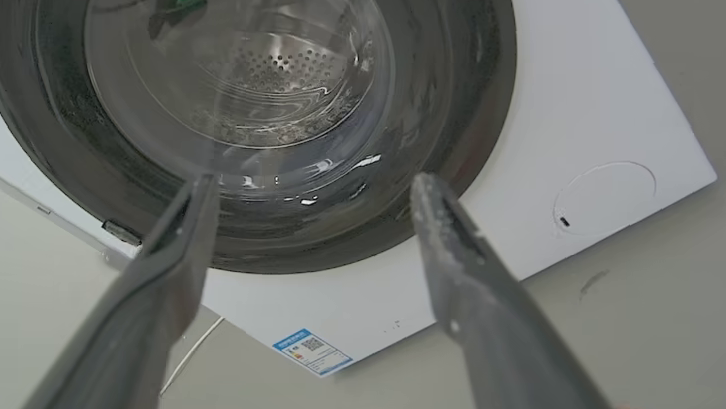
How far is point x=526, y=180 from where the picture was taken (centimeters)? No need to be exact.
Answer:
59 centimeters
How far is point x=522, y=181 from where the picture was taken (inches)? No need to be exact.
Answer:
23 inches
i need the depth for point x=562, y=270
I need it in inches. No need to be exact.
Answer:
28 inches
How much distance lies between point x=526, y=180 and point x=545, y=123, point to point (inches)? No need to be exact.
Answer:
3 inches
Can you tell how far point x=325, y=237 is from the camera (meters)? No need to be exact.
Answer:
0.59 meters
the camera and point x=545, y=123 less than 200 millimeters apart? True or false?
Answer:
false
